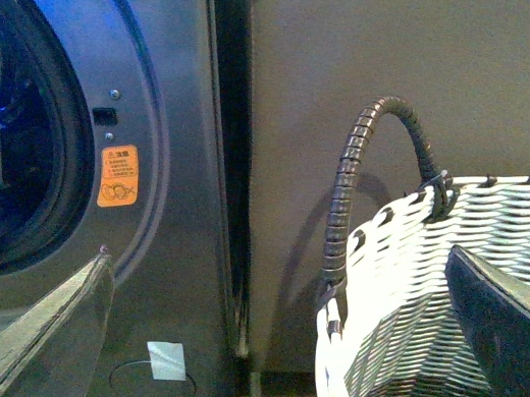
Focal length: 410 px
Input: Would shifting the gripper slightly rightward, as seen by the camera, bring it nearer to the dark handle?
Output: Yes.
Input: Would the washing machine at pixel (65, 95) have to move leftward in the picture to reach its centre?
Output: No.
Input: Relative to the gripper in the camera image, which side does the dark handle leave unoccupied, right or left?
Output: Left.
